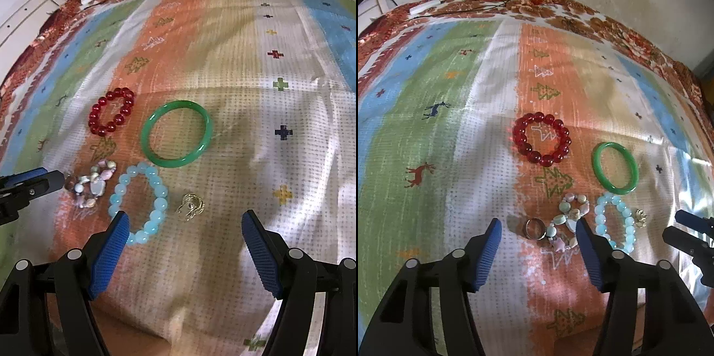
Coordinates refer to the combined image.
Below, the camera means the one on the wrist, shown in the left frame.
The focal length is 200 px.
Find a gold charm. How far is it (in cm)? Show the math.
Location: (190, 206)
Edges: (184, 214), (199, 197)
Size in pixels = √((199 − 184)² + (214 − 197)²) = 23 px
Actual size ≈ 1.9 cm
Distance = focal length × actual size / size in pixels = 200 × 1.9 / 23 = 16.5 cm
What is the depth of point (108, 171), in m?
0.192
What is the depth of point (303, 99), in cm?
16.6
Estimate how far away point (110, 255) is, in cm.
8.5
